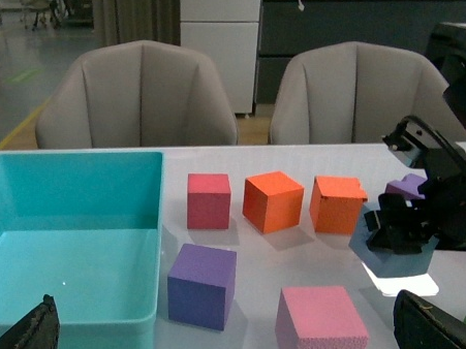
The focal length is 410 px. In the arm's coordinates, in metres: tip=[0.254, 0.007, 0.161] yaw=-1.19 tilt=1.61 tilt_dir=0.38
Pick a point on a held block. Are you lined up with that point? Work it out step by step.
Held block: pixel (394, 257)
Going straight down, the gripper lands: below the picture
Gap right in the picture ≈ 0.206 m
Gap up in the picture ≈ 0.249 m
Picture right, in the arm's axes = (cos(yaw), sin(yaw)) = (cos(-1.19), sin(-1.19)) = (0.372, -0.928)
Picture up, in the arm's axes = (-sin(yaw), cos(yaw)) = (0.928, 0.372)
Move = gap right * picture right + gap up * picture up = 0.206 * (0.372, -0.928) + 0.249 * (0.928, 0.372) = (0.308, -0.099) m
Target = tip + move = (0.254, 0.007) + (0.308, -0.099) = (0.562, -0.092) m
Length of the move = sqrt(0.308^2 + (-0.099)^2) = 0.324 m
Lined up (within 0.02 m)? 0.324 >= 0.02, so no
